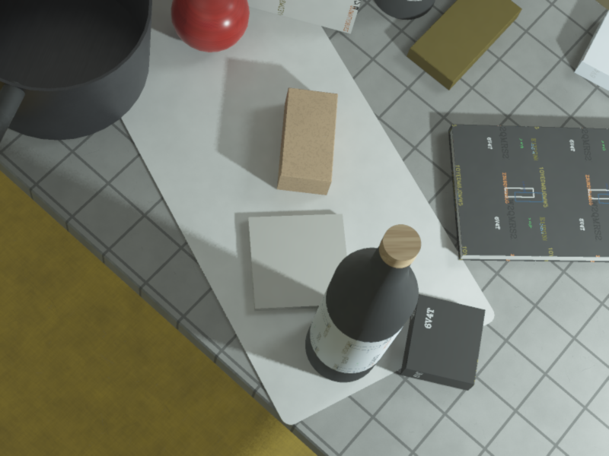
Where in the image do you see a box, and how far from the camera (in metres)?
(461, 37), 1.288 metres

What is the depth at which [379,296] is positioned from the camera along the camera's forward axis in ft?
3.09

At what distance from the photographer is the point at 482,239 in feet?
3.95

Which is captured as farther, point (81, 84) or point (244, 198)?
point (244, 198)

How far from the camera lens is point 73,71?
123.0 centimetres

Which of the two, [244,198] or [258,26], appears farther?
[258,26]

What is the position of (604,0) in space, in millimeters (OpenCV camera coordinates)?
(439, -334, 1686)

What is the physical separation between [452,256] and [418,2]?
0.29 metres

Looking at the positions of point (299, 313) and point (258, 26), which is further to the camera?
point (258, 26)

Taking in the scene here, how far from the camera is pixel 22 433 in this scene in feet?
6.12

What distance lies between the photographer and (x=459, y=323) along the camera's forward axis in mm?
1157

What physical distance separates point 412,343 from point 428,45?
1.138ft

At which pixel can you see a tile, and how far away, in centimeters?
(294, 259), 117.8 centimeters

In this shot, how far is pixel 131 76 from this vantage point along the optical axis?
45.66 inches

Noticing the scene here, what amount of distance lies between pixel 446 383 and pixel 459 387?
1.6 centimetres

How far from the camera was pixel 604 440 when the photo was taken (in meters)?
1.16

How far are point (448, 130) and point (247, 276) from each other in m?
0.28

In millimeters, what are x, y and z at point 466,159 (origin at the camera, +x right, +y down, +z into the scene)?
(174, -74, 1235)

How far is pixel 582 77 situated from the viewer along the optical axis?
1.31m
